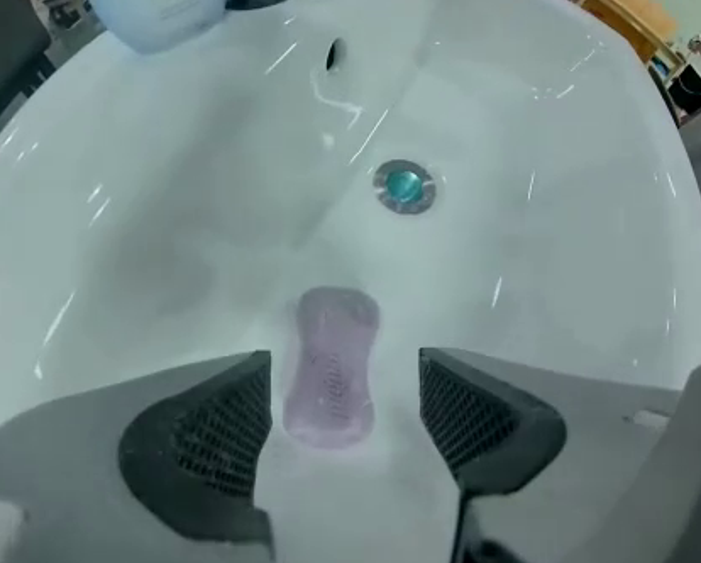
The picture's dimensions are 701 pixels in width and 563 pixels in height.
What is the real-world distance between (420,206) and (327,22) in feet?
0.513

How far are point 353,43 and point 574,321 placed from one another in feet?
0.967

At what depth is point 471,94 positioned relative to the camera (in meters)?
0.231

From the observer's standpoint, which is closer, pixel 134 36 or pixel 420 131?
pixel 134 36

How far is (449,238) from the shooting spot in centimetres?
20.5

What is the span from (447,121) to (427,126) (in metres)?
0.026

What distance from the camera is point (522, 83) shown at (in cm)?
22.5

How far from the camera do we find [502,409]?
0.060m

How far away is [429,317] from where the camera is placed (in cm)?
19.5

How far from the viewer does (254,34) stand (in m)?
0.088

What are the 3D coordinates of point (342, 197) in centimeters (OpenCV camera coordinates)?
(-0.6, -7.1, 20.8)

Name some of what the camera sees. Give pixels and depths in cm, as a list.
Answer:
- white ceramic sink basin [557, 139]: 21.3 cm

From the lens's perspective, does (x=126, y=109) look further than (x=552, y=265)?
No

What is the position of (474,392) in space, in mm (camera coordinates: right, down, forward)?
(35, 33, 70)

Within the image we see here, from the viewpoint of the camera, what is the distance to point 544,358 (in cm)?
19.1

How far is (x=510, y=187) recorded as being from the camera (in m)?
0.214

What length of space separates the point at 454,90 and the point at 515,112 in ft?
0.257

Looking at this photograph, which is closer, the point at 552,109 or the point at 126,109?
the point at 126,109
